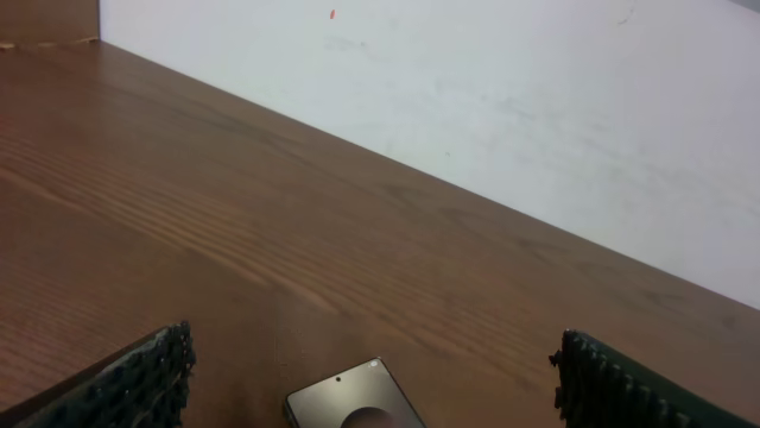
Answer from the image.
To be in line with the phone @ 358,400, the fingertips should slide 1.6 centimetres to the left.
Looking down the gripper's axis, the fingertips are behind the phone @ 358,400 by 10.3 centimetres.
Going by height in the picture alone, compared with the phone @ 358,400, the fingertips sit higher.
